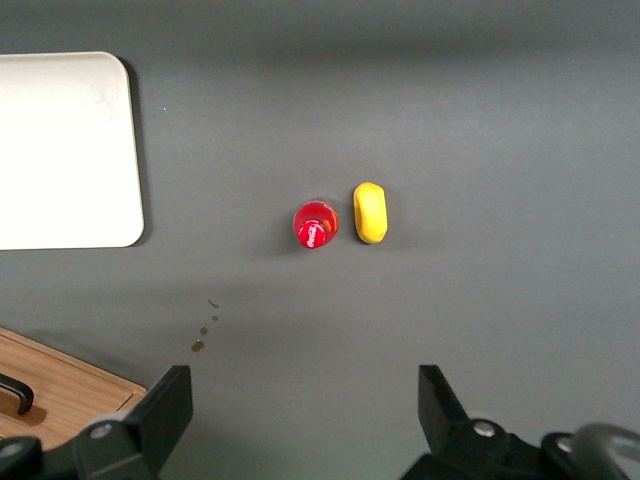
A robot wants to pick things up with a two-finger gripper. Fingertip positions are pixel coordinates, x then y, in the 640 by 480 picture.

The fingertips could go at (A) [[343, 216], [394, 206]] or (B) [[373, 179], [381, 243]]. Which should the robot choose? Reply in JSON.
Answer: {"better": "B", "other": "blocked"}

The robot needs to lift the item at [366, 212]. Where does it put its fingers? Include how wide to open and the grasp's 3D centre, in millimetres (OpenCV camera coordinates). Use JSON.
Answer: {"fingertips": [[358, 242], [383, 183]], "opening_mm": 88, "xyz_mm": [64, -38, 537]}

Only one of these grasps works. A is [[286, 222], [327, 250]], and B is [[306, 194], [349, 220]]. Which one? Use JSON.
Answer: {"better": "A", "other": "slips"}

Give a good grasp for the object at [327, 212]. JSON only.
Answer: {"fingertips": [[291, 213], [338, 233]]}

